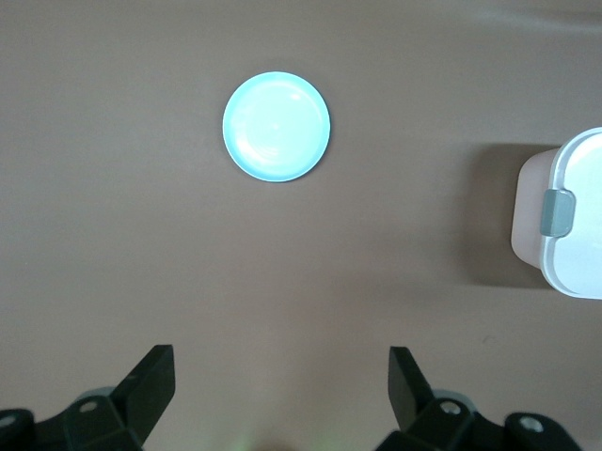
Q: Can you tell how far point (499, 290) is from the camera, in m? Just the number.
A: 0.669
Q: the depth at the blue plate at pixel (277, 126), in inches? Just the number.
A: 25.1
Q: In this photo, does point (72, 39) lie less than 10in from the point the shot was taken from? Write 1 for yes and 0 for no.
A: 0
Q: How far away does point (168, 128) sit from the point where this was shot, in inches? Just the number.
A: 25.5
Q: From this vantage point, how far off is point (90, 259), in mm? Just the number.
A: 681
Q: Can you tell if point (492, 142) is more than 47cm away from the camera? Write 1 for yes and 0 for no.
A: 1
